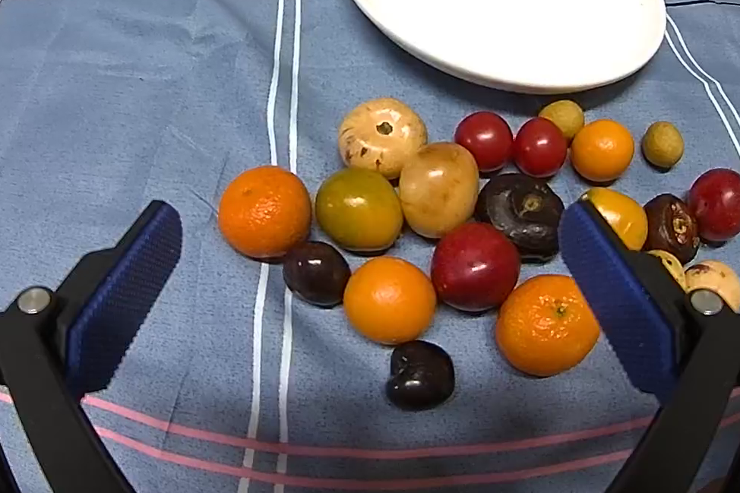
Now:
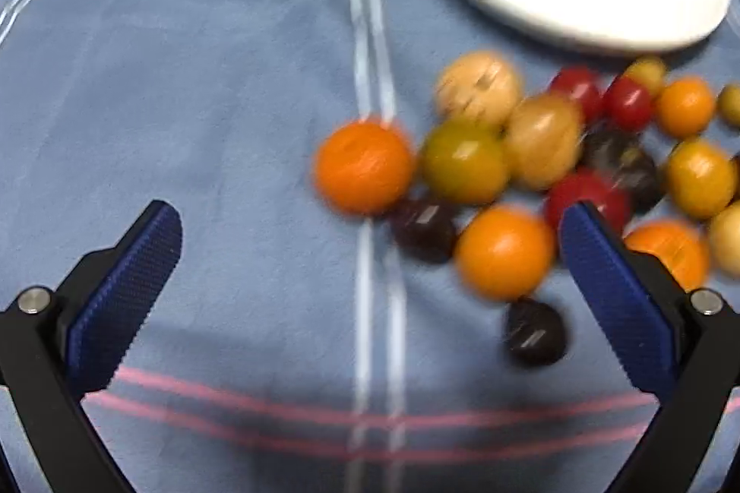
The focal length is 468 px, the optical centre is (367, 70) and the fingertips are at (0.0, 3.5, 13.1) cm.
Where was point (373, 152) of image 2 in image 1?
[270, 197]
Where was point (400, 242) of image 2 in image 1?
[293, 284]
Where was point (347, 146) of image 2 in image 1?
[246, 192]
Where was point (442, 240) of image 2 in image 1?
[331, 285]
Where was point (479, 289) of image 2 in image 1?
[363, 332]
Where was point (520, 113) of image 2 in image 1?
[416, 161]
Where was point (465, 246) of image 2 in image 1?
[349, 292]
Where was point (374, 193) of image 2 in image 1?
[270, 237]
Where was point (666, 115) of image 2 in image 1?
[581, 157]
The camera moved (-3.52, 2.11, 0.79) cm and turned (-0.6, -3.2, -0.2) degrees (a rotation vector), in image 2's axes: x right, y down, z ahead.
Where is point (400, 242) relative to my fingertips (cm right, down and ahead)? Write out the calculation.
Match in image 1: (293, 284)
Lens distortion: too large to triangulate
Estimated depth ≈ 18.1 cm
Right of the camera ≈ 1.3 cm
Down from the camera ≈ 7.0 cm
Offset = (right, down, depth) - fingertips = (1.3, 7.0, 18.1) - (0.0, 3.5, 13.1) = (1.3, 3.5, 5.0) cm
If I closed now, would that point be between the fingertips? no
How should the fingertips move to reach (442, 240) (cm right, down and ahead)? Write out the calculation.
Match in image 1: (331, 285)
Lens distortion: too large to triangulate
Estimated depth ≈ 17.6 cm
Right of the camera ≈ 3.0 cm
Down from the camera ≈ 6.8 cm
Offset = (right, down, depth) - fingertips = (3.0, 6.8, 17.6) - (0.0, 3.5, 13.1) = (3.0, 3.3, 4.5) cm
If I closed now, would that point be between the fingertips? no
